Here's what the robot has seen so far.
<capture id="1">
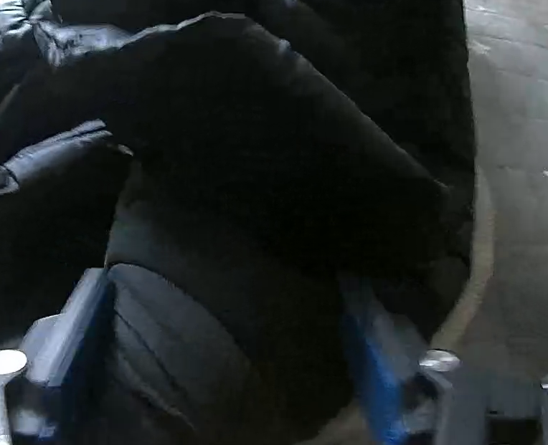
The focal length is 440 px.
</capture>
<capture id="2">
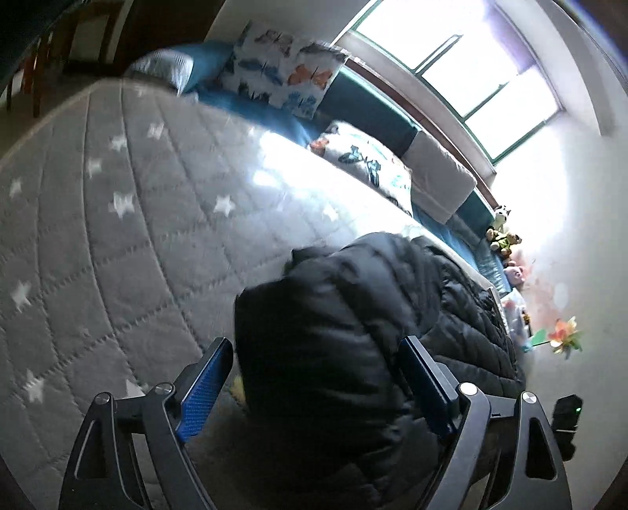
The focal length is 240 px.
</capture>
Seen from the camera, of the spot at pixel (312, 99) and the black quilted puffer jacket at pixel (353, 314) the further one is the spot at pixel (312, 99).
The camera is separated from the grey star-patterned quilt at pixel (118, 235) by 13.8cm.
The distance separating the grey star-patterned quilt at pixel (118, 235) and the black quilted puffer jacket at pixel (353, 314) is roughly 17.8cm.
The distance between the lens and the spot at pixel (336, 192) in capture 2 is 32.4cm.
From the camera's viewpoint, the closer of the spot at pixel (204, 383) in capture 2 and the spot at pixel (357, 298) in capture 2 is the spot at pixel (204, 383) in capture 2.
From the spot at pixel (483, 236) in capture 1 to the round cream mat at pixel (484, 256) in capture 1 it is 1.3cm.
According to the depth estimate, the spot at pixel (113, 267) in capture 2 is 12.8cm from the camera.
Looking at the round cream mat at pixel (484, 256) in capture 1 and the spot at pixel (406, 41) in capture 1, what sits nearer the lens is the spot at pixel (406, 41) in capture 1.
